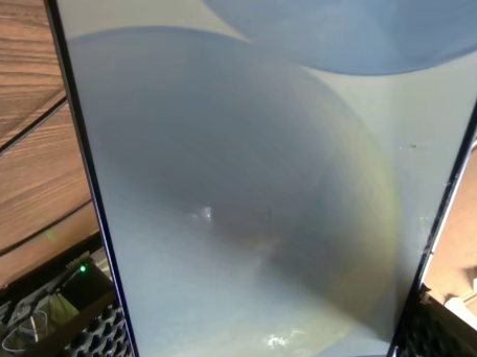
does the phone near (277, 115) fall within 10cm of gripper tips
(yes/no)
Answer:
yes
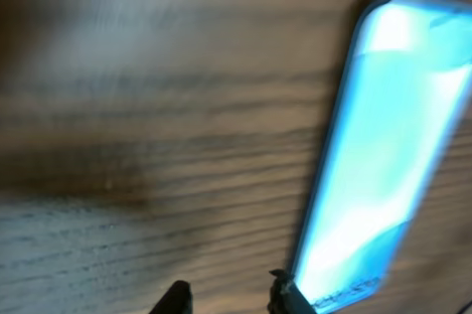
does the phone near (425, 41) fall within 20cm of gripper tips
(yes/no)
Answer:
yes
